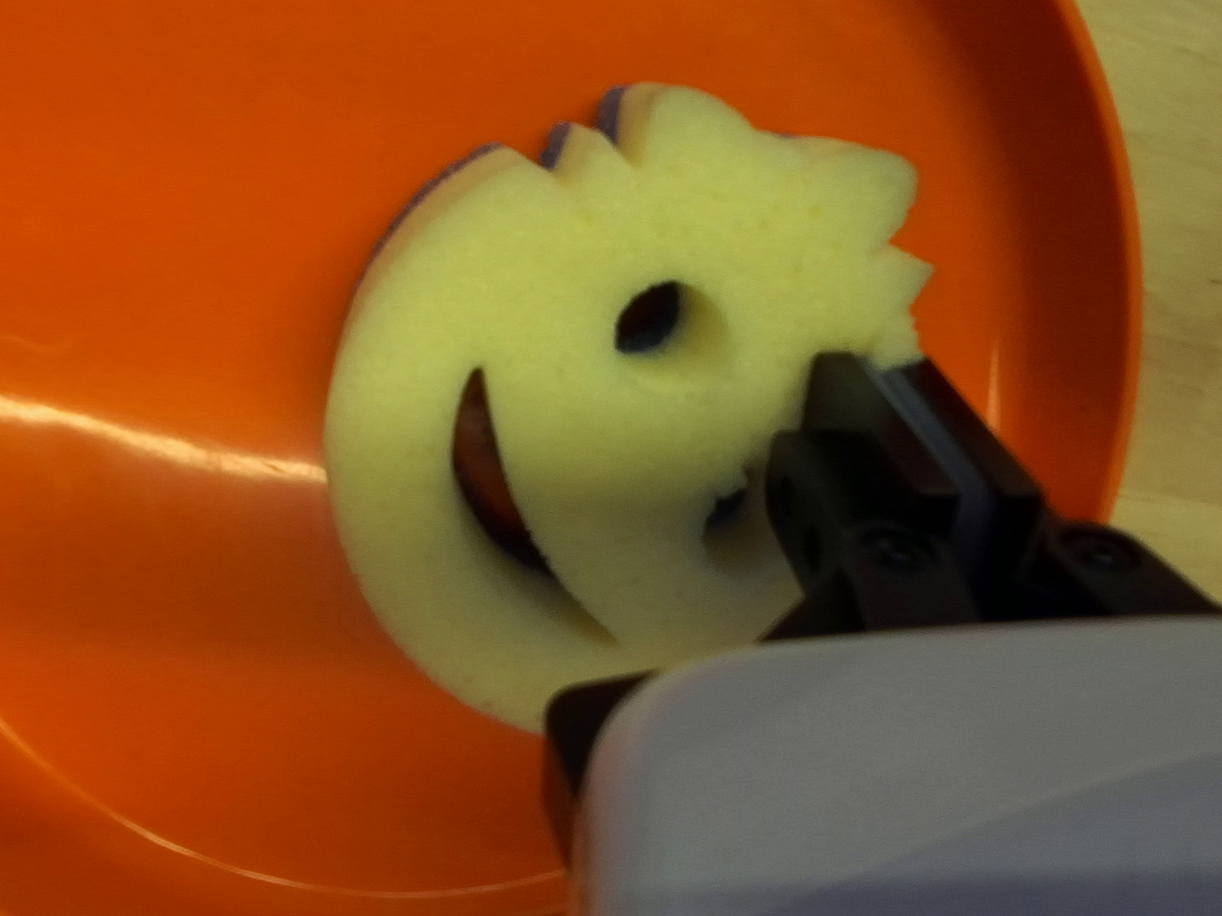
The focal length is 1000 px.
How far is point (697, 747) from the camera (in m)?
0.073
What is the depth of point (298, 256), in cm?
17.7
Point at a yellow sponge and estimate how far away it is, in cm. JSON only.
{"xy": [510, 284], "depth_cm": 15.3}
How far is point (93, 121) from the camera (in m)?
0.165
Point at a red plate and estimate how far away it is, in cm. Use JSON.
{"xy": [43, 191], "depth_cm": 16.7}
